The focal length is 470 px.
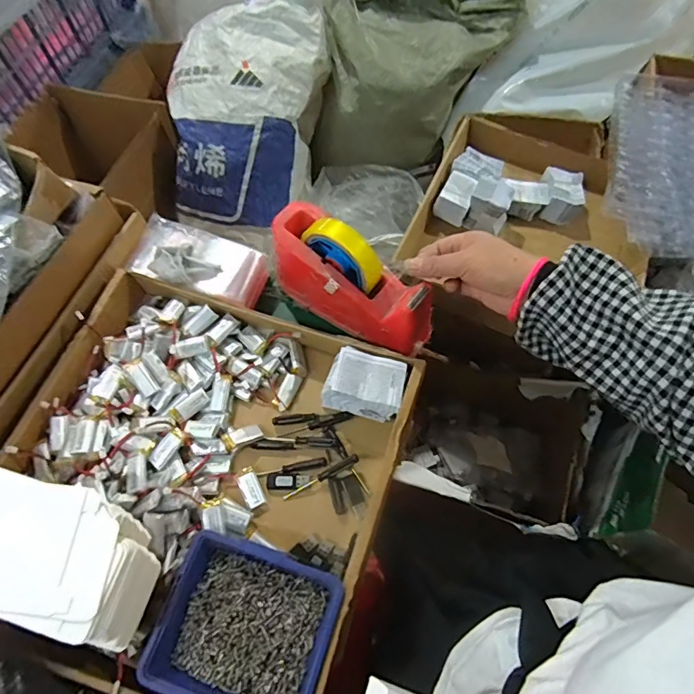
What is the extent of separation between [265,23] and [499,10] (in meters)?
0.545

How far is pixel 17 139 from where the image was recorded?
113.9cm

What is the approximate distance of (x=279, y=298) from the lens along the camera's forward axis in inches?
23.49

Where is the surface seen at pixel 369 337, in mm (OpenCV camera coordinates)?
(26, -11, 546)

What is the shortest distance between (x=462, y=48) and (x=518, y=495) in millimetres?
1041

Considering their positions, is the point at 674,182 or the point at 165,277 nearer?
the point at 165,277

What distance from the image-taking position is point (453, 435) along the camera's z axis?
3.853ft

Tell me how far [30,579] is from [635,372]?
46.5 cm

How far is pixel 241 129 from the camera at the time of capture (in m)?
1.100

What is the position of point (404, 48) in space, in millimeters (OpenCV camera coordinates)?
(131, -680, 1062)

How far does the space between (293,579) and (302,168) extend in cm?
109.6

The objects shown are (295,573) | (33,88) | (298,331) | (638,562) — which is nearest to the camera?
(295,573)

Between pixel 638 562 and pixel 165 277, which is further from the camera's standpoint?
pixel 638 562

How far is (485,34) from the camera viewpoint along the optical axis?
1083mm

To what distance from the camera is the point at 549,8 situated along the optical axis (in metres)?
1.102

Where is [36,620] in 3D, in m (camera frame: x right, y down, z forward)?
(-0.222, 0.195, 0.333)

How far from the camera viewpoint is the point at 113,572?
13.68 inches

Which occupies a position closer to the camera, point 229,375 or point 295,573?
point 295,573

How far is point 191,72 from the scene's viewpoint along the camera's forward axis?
1112mm

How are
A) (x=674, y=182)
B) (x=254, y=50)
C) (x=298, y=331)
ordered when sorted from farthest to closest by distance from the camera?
(x=254, y=50)
(x=674, y=182)
(x=298, y=331)

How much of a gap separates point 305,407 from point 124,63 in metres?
1.414

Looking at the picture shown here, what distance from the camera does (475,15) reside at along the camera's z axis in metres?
1.116

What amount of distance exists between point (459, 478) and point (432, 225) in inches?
23.69
